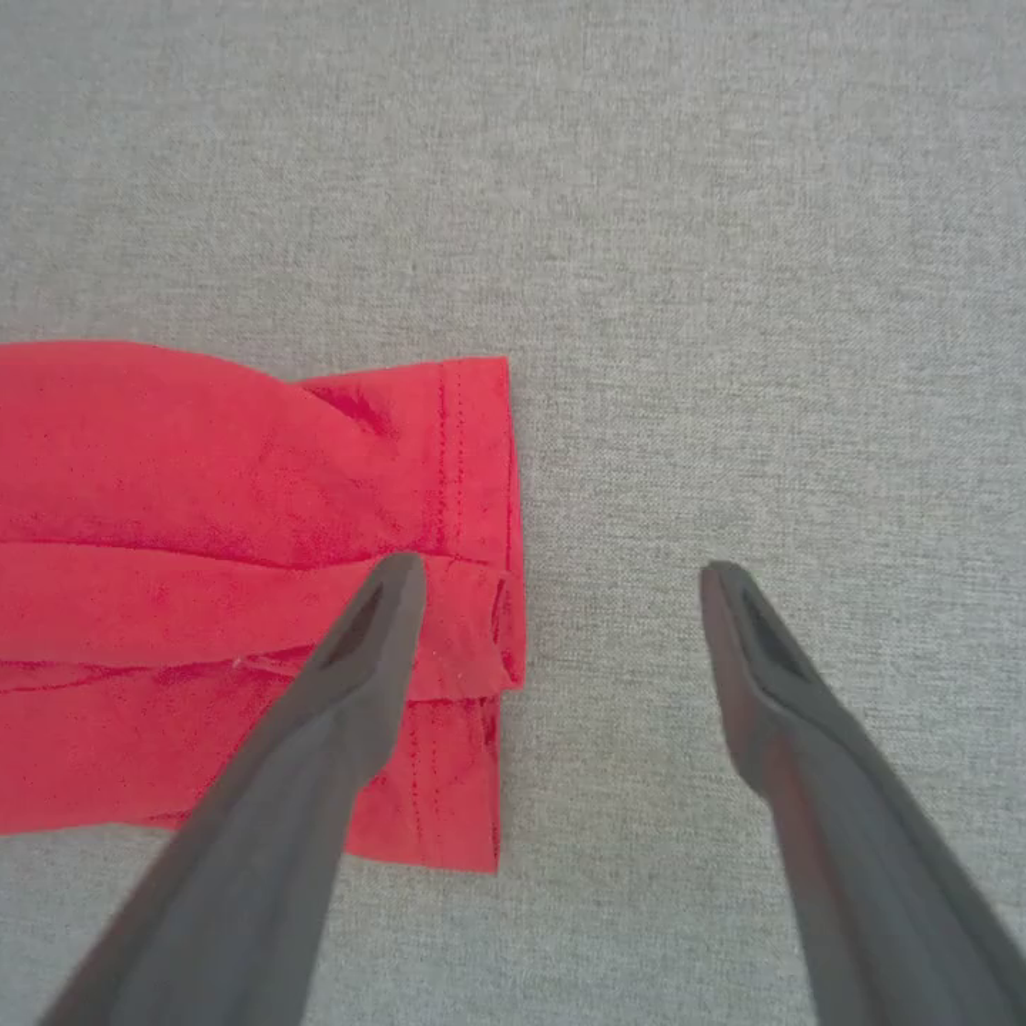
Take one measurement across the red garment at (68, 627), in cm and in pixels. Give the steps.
Real size ~ 12.8 cm
Opposite edges: (59, 827), (81, 343)
Size in the image = sqrt((81 - 59)**2 + (827 - 343)**2) = 484 px
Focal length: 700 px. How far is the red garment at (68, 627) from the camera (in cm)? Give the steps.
Depth = focal length * real size / size in the image = 700 * 12.8 / 484 = 18.5 cm
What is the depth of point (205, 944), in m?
0.055
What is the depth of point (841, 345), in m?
0.179
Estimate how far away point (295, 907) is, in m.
0.065
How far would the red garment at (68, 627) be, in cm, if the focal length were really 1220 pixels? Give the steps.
Depth = focal length * real size / size in the image = 1220 * 12.8 / 484 = 32.3 cm
